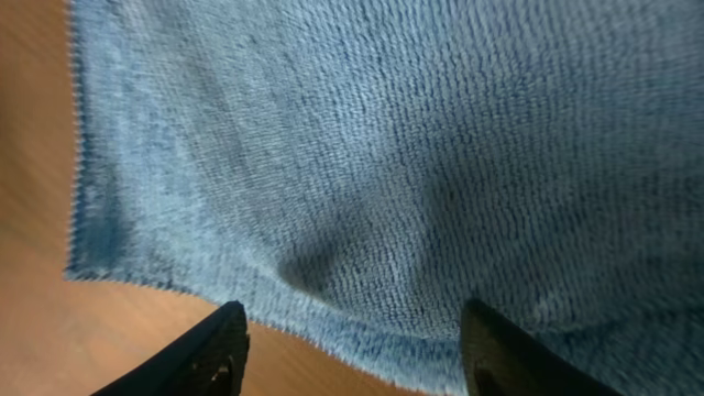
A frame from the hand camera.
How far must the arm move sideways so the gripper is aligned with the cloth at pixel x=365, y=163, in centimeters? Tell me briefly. About 0.5 centimeters to the right, I think.
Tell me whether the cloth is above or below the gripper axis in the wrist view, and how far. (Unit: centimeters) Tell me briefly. Estimate: 3.7 centimeters up.
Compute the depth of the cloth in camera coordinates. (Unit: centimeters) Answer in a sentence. It's about 10.2 centimeters away.
